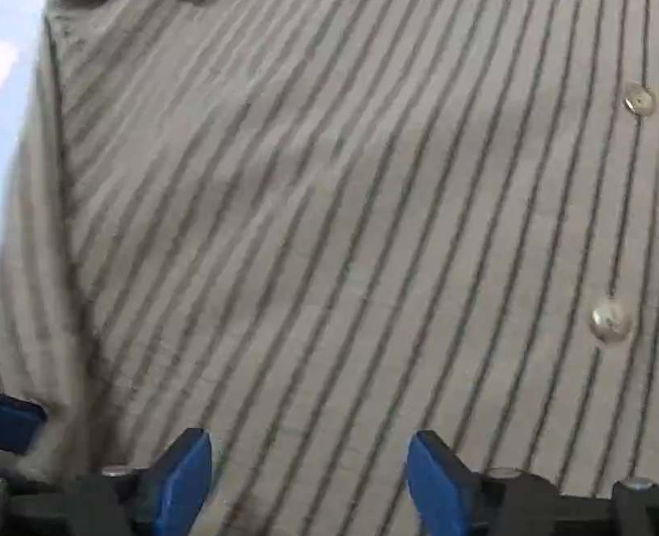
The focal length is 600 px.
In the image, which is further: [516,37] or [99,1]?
[99,1]

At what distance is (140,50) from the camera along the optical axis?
29.9 cm

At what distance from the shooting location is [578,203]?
20.0cm

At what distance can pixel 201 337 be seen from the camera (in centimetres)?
20.9

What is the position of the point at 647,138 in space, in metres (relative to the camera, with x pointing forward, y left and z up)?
(0.207, -0.121, 0.050)

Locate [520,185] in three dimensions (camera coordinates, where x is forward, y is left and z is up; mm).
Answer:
(208, -67, 29)

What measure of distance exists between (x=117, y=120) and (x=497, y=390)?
0.207 meters

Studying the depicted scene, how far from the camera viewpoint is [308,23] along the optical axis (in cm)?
26.9

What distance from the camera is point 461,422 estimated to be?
0.175 metres

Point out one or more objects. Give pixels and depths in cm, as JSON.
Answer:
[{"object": "brown striped shirt", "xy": [405, 142], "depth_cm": 22.6}]

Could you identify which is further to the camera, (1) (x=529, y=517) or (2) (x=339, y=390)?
(2) (x=339, y=390)

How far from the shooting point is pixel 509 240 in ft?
0.653

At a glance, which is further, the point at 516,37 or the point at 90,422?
the point at 516,37

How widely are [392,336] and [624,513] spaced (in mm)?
122

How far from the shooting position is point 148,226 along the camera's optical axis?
23.2 cm

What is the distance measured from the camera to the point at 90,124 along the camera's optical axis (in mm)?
276

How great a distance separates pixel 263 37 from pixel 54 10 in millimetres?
150

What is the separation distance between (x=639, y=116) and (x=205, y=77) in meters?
0.188
